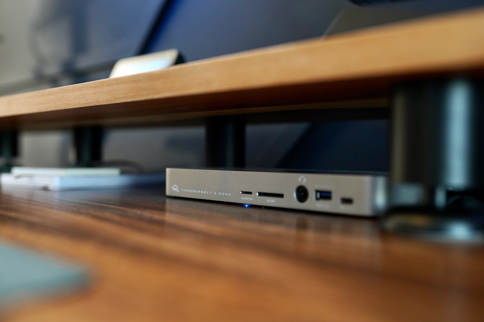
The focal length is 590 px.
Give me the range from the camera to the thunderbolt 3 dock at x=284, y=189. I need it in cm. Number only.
55.8
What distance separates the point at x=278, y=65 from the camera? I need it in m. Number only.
0.494
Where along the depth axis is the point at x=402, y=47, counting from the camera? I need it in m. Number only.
0.450
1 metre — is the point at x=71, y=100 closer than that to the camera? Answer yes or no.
Yes
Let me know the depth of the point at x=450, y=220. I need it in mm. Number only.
469
